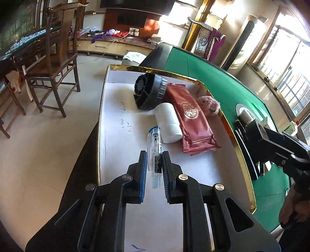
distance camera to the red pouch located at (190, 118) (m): 0.194
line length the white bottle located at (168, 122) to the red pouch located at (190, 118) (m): 0.048
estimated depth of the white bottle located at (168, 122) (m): 0.171
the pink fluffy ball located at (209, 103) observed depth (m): 0.225
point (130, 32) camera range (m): 1.640
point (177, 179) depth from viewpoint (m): 0.077
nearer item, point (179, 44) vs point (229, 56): point (229, 56)
